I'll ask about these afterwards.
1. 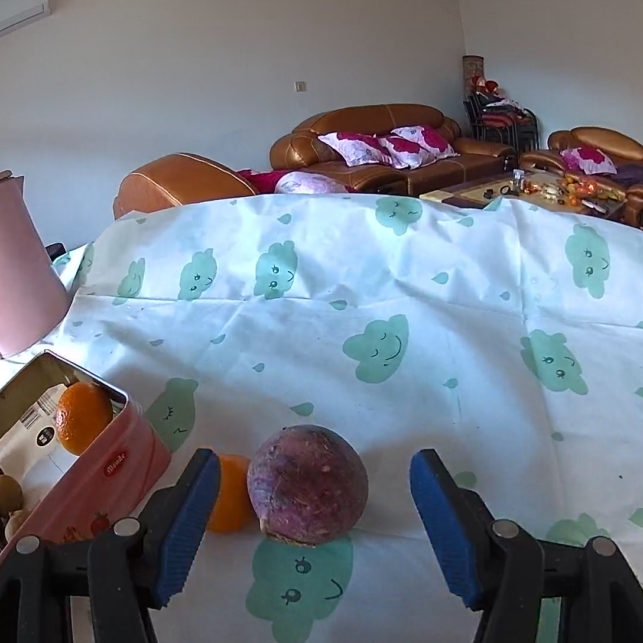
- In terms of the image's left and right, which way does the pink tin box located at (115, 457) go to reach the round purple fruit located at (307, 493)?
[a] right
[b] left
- a
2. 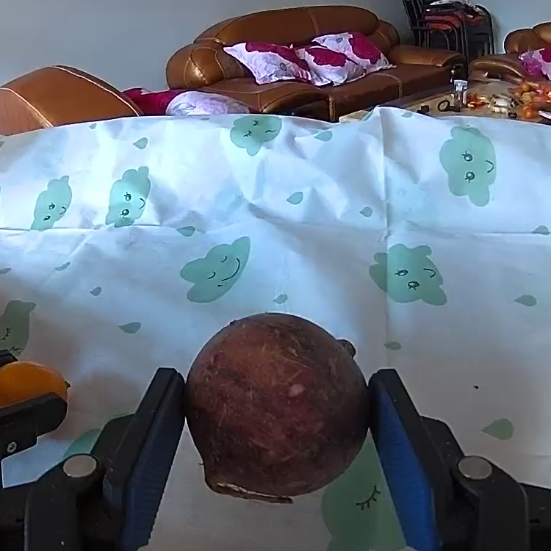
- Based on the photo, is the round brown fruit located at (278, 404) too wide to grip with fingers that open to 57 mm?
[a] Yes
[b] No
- b
